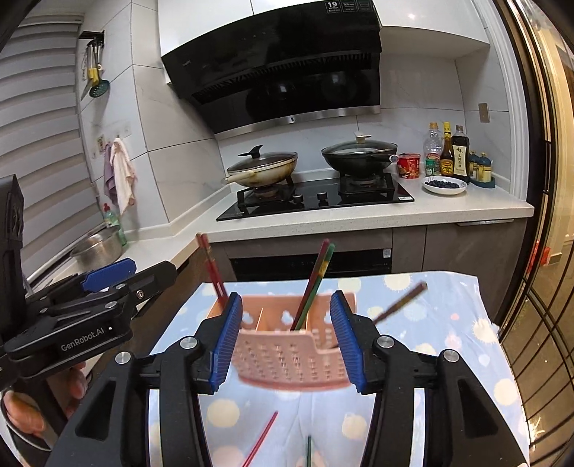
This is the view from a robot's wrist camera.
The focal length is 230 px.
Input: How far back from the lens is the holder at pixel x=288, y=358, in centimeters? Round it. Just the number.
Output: 25
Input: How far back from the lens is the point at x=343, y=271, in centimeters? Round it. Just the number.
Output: 78
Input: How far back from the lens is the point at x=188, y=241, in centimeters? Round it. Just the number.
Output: 77
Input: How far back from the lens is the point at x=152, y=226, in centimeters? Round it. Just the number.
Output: 87
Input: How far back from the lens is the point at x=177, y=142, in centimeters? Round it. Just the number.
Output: 90
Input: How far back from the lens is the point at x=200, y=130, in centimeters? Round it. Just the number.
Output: 107
